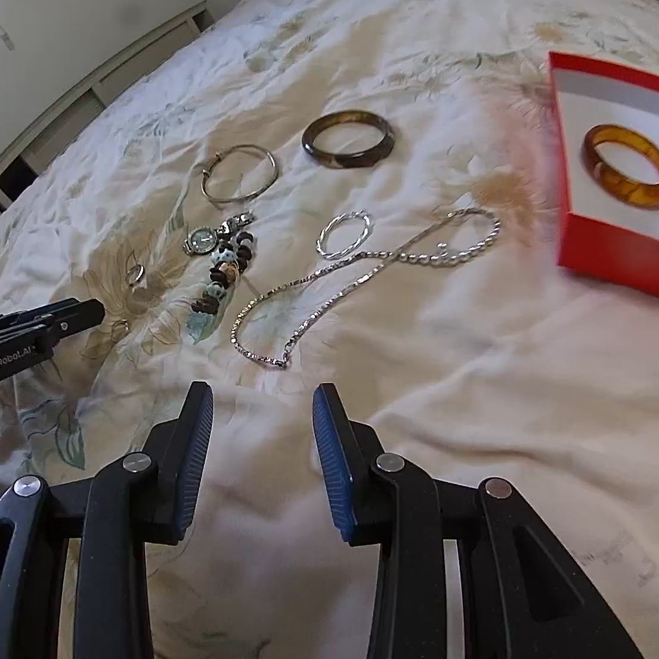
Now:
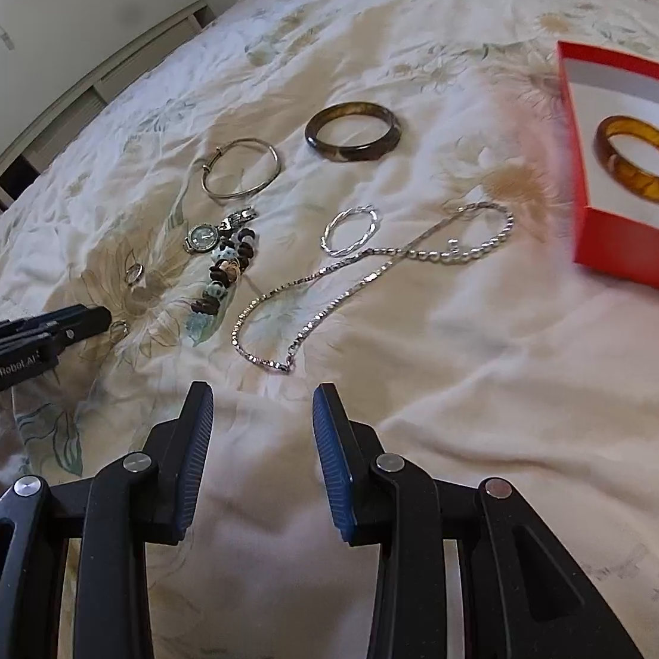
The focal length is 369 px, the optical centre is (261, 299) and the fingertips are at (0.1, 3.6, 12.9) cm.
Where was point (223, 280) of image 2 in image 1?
[223, 281]
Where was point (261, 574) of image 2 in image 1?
[259, 559]
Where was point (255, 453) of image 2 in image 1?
[253, 444]
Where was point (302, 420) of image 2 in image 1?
[298, 413]
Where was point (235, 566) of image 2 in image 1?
[234, 551]
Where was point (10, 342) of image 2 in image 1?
[5, 334]
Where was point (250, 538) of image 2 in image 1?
[249, 525]
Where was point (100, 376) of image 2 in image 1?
[102, 373]
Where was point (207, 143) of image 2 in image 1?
[206, 148]
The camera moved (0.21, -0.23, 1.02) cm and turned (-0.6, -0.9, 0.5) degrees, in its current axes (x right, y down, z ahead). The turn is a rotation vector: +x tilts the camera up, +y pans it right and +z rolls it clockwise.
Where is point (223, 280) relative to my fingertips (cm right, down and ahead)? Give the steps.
Match in image 1: (223, 281)
Lens distortion: small
Corrected for the turn = (223, 281) rotated by (0.6, 0.9, -0.5) degrees = (229, 277)
Shift in x = 229 - 223 = 6 px, too small to triangulate
Depth by eye ≈ 22.7 cm
Right of the camera = (x - centre x) × depth / focal length = (223 - 261) × 22.7 / 369 = -2.3 cm
Down from the camera = (y - centre y) × depth / focal length = (280 - 299) × 22.7 / 369 = -1.2 cm
Offset = (right, down, depth) - fingertips = (-2.3, -1.2, 22.7) - (0.1, 3.6, 12.9) = (-2.4, -4.8, 9.8) cm
Would closing now pinch that exact spot? no
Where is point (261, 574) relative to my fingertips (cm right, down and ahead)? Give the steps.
Match in image 1: (259, 559)
Lens distortion: too large to triangulate
Depth by eye ≈ 11.3 cm
Right of the camera ≈ 0.0 cm
Down from the camera ≈ 10.6 cm
Offset = (right, down, depth) - fingertips = (0.0, 10.6, 11.3) - (0.1, 3.6, 12.9) = (-0.1, 7.0, -1.6) cm
Would closing now pinch that exact spot? no
